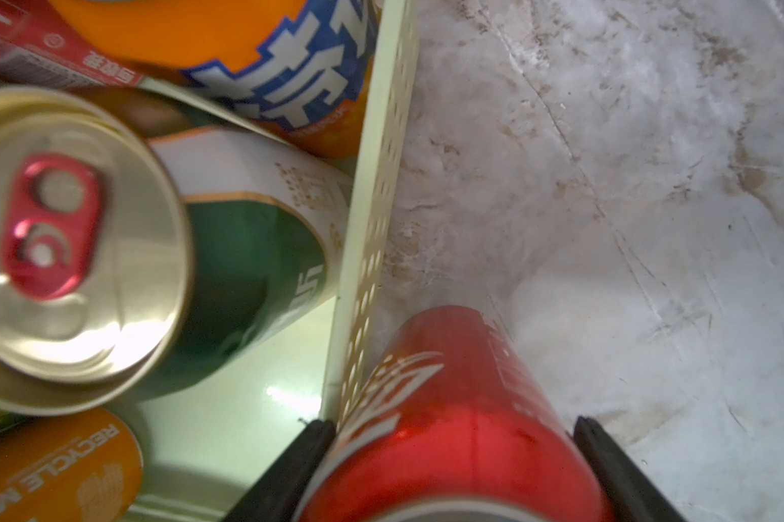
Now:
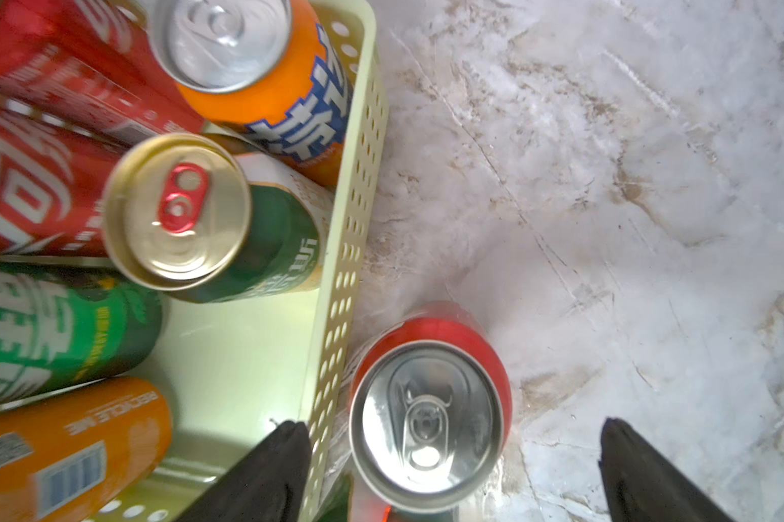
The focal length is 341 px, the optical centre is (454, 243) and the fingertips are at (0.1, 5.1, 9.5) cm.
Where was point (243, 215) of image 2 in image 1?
[177, 262]
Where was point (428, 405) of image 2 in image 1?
out of view
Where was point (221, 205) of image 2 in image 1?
[134, 236]
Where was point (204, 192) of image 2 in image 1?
[96, 215]
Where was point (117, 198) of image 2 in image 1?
out of view
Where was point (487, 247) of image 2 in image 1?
[549, 247]
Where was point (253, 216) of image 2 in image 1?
[198, 261]
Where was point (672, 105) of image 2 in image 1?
out of view
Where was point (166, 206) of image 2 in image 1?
[19, 247]
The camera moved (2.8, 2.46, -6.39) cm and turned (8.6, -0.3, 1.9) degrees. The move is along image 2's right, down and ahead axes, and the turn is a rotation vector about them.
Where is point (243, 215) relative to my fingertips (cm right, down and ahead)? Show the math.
In image 1: (177, 262)
Lens distortion: small
With the camera's turn undone = (177, 262) rotated by (-8.6, 0.3, -1.9) degrees = (176, 323)
Parallax in y = 323 - 215 = 108 px
Pixels from centre = 323 - 243 = 80 px
Depth = (focal length · move down - pixels from centre · move ahead) / parallax = (341 · 2.46 - 80 · (-6.39)) / 108 = (838.86 - (-511.2)) / 108 = 1350.06 / 108 = 12.5 cm
Right of the camera = (x - centre x) · depth / focal length = (243 - 454) · 12.5 / 341 = -7.7 cm
Down from the camera = (y - centre y) · depth / focal length = (215 - 243) · 12.5 / 341 = -1.0 cm
Offset = (right, down, depth) - fingertips = (-7.7, -1.0, 12.5) - (0.1, 5.1, 9.5) = (-7.8, -6.1, 3.0) cm
If I closed now, would that point be between the fingertips? no
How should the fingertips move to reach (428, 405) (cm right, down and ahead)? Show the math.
In image 1: out of view, so can't triangulate
Estimated depth ≈ 12.2 cm
Right of the camera ≈ -0.9 cm
Down from the camera ≈ 5.4 cm
Offset = (right, down, depth) - fingertips = (-0.9, 5.4, 12.2) - (0.1, 5.1, 9.5) = (-1.0, 0.3, 2.7) cm
If I closed now, would that point be between the fingertips? no
